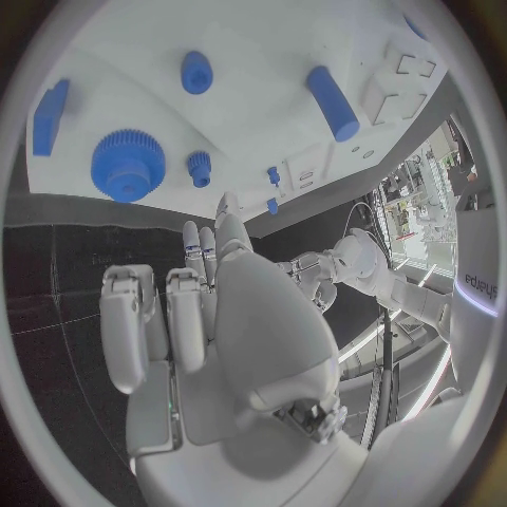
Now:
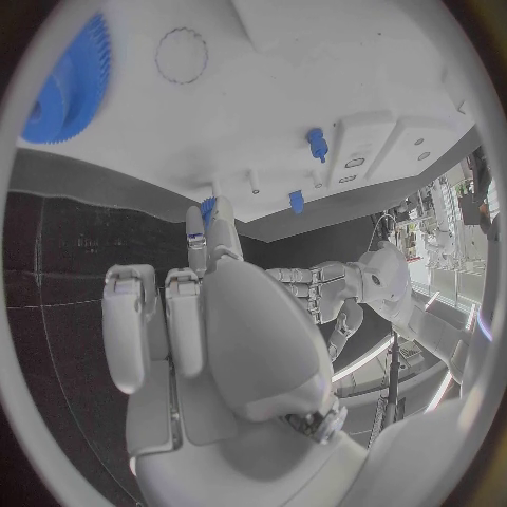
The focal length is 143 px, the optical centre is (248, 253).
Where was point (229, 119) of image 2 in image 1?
[219, 178]
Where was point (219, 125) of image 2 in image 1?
[214, 181]
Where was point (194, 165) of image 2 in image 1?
[200, 200]
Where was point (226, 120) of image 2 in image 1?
[217, 178]
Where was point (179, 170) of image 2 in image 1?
[191, 204]
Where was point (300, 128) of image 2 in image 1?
[260, 170]
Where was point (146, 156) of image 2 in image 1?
[172, 200]
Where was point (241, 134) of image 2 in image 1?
[226, 182]
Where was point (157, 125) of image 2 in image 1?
[181, 186]
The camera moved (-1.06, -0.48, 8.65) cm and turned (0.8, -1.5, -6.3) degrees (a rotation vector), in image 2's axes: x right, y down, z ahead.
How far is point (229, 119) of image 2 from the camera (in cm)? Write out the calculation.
Match in image 1: (219, 178)
Lens distortion: too large to triangulate
Depth by eye ≈ 7.6 cm
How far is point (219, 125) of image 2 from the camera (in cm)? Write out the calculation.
Match in image 1: (214, 181)
Lens distortion: too large to triangulate
Depth by eye ≈ 7.8 cm
